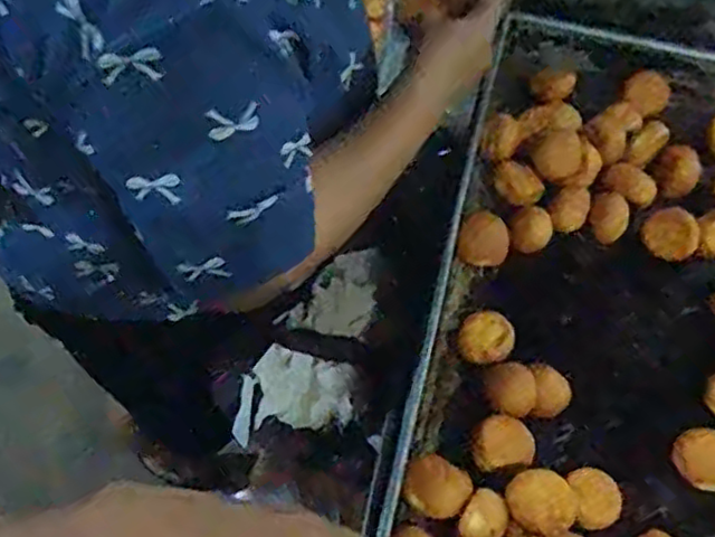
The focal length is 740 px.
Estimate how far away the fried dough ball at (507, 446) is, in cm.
63.0
